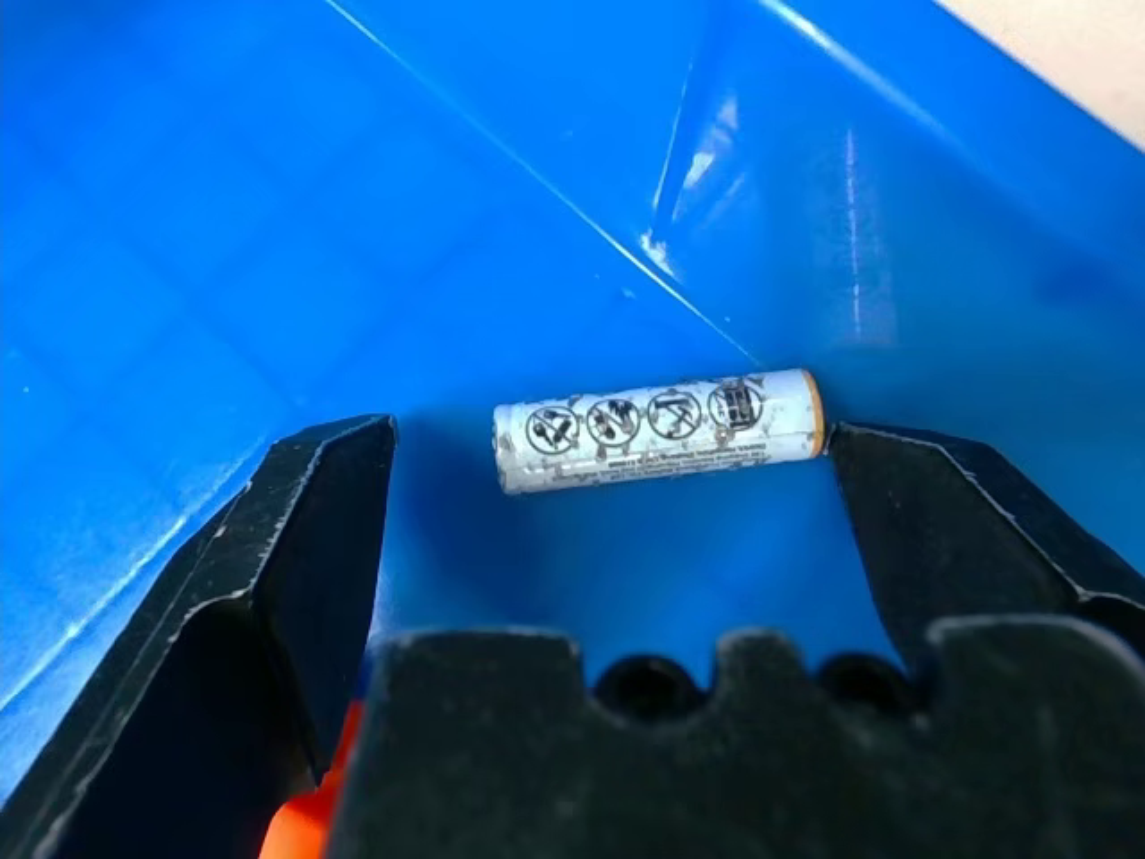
Input: gripper aperture needed for the battery at pixel (653, 432) in cm?
Output: 1.2 centimeters
Input: Please tell me how long the battery at pixel (653, 432) is. Measure in cm.
Output: 4.6 centimeters
Input: Tell me the distance between the camera and the battery at pixel (653, 432). Measure in cm.
Output: 9.8 centimeters
